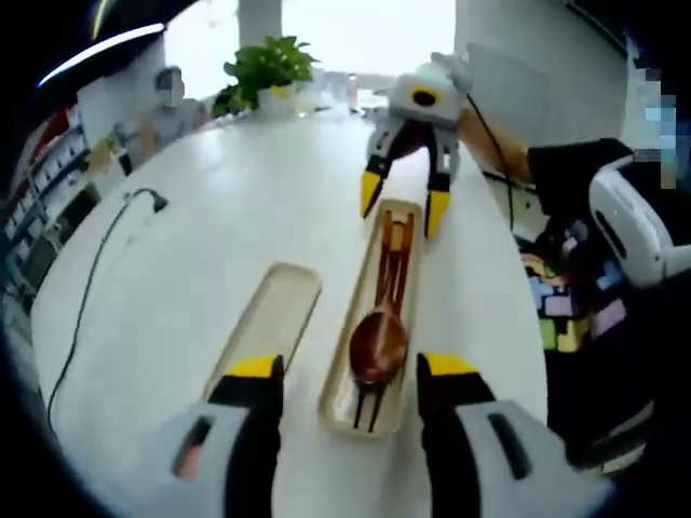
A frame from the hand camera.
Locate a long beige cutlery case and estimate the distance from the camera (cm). (347, 380), 15.0 centimetres
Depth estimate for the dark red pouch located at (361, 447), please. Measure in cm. I don't see any dark red pouch in this image.
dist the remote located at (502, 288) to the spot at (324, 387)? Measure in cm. I'd need a view that shows the remote, and this one doesn't.
